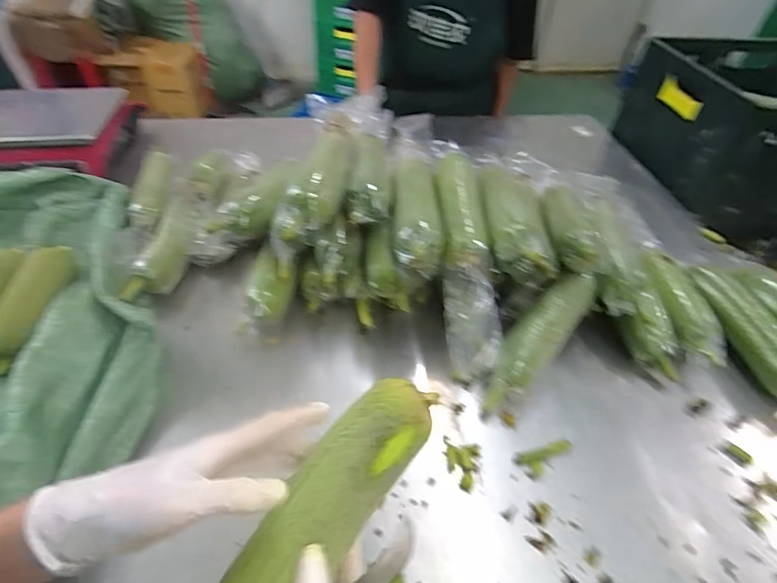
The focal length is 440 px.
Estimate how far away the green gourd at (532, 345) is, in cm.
57.5
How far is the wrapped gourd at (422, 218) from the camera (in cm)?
62.2
